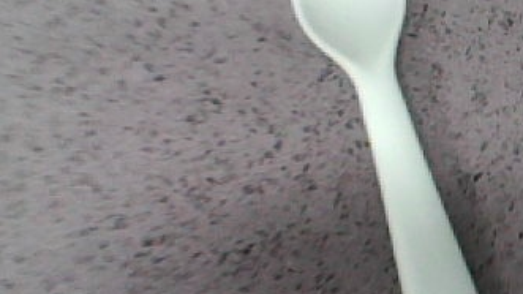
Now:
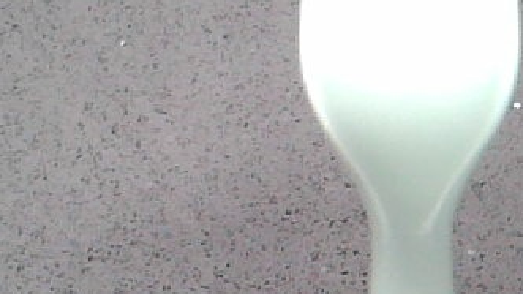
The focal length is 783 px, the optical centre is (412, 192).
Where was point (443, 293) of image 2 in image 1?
moved
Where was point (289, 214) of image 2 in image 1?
[154, 241]
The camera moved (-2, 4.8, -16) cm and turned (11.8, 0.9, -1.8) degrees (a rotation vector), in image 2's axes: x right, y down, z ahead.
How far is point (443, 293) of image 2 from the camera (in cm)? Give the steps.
Match in image 1: it moved, so can't triangulate
Depth by eye ≈ 11.6 cm
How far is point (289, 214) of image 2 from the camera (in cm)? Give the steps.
Match in image 1: (154, 241)
Lens distortion: small
Corrected for the turn = (154, 241) rotated by (-11.8, -0.9, 1.8) degrees = (127, 399)
Disparity in y = 399 - 214 = 185 px
Pixels from centre = 399 - 192 = 207 px
Depth = (focal length · move down - pixels from centre · move ahead) / disparity = (783 · 4.8 - 207 · (-16)) / 185 = (3758.4 - (-3312)) / 185 = 7070.4 / 185 = 38.2 cm
